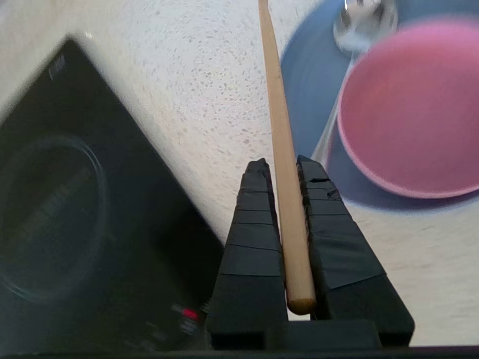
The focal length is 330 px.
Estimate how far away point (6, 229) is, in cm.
40.2
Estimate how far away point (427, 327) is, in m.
0.226
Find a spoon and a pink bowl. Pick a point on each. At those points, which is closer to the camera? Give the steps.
Spoon: pixel (364, 23), depth ~ 26.0 cm
Pink bowl: pixel (469, 78), depth ~ 20.2 cm
Depths: 20.2 < 26.0
Answer: pink bowl
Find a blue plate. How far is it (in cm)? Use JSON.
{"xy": [314, 61], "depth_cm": 28.0}
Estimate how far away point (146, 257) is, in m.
0.316
